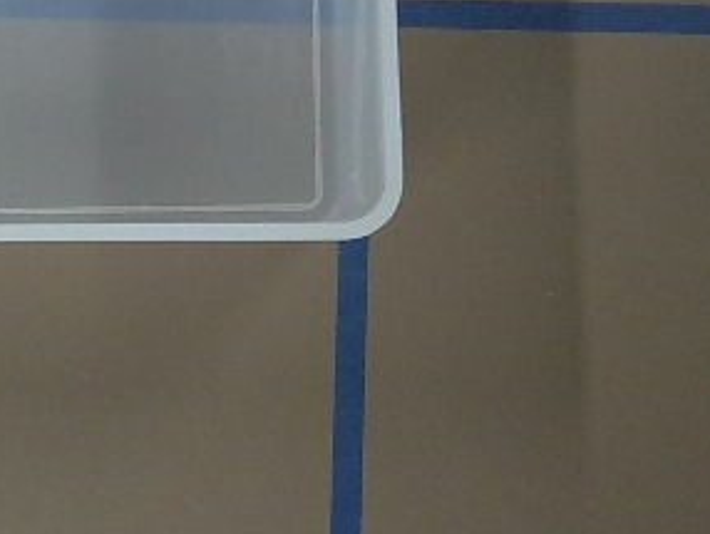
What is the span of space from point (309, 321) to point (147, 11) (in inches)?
4.69

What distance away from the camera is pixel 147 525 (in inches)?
14.96

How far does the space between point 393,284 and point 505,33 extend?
92mm

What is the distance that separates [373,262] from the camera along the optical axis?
38.9cm

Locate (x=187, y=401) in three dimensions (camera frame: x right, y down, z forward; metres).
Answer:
(-0.055, 0.045, 0.382)

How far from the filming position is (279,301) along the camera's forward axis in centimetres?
38.6

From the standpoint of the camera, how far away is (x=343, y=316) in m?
0.388

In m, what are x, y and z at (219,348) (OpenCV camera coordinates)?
(-0.045, 0.027, 0.384)

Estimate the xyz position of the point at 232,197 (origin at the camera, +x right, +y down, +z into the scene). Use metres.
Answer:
(-0.041, -0.023, 0.386)

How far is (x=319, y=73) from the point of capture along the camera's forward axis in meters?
0.389

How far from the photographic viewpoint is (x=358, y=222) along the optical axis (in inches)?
11.60

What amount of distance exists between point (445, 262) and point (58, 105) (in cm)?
14.1

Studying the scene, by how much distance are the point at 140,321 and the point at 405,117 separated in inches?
4.42

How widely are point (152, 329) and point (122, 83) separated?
0.276 feet

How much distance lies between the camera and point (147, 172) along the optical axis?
0.384 metres

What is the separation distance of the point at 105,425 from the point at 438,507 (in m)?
0.112

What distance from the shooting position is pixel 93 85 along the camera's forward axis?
0.384 meters

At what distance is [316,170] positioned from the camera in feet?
1.274
